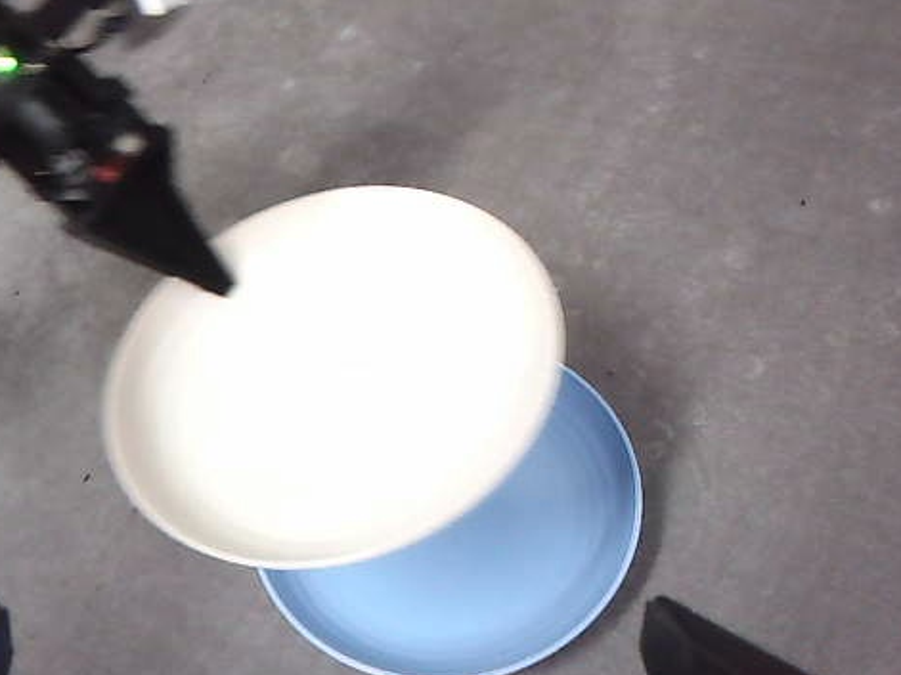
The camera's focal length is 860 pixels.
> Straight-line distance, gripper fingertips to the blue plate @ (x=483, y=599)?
I estimate 32.1 centimeters.
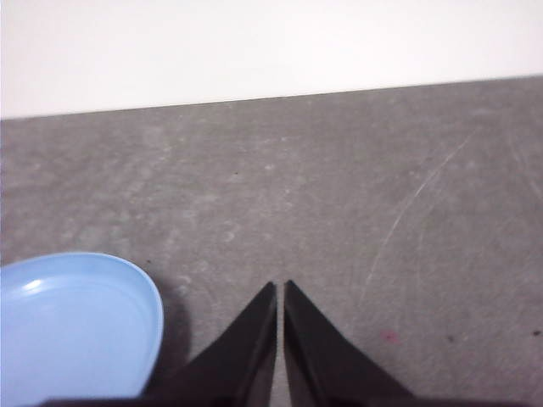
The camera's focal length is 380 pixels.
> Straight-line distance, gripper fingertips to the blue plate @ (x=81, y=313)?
I estimate 22.7 centimeters.
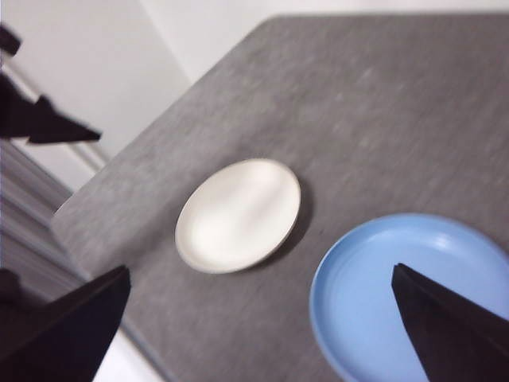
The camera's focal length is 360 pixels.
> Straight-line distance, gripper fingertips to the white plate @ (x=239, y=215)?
I estimate 42.7 centimeters.
